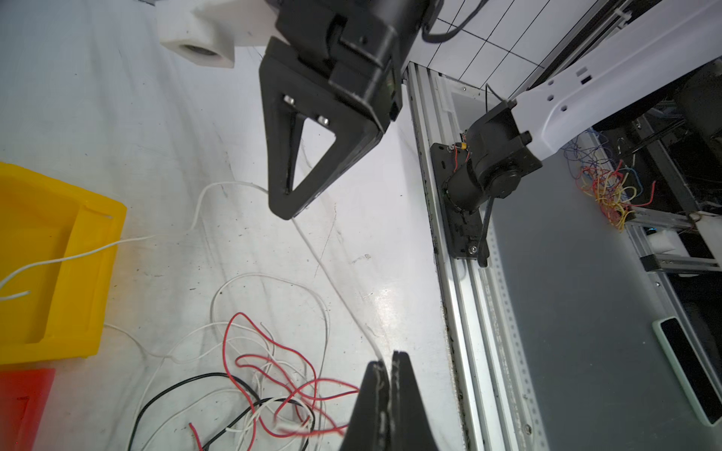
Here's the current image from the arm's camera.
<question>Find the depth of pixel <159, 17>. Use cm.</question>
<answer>Close to 12.1cm.</answer>
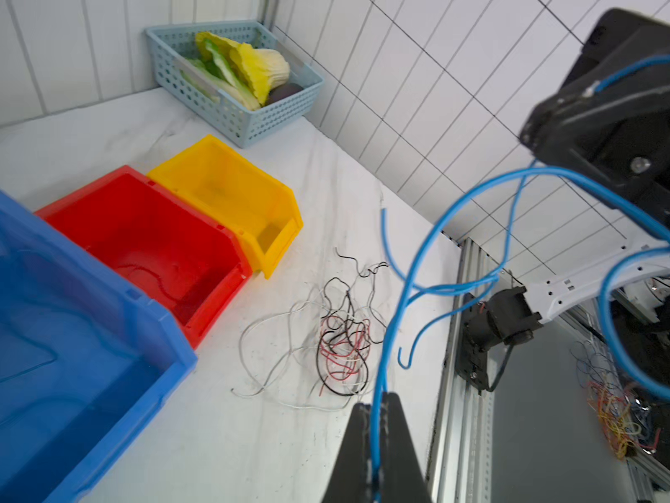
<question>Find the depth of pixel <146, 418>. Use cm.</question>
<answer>Close to 28.6cm.</answer>
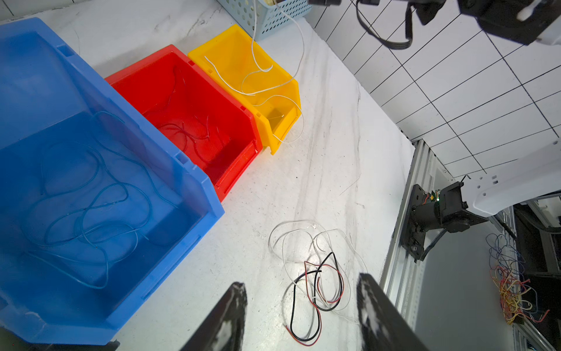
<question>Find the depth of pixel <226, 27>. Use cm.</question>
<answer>Close to 41.6cm.</answer>
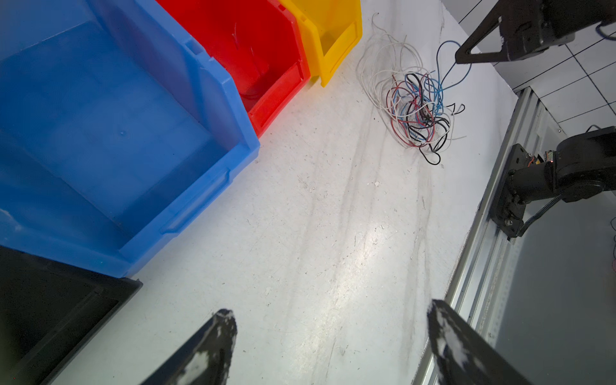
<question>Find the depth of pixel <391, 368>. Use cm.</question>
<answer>Close to 28.1cm.</answer>
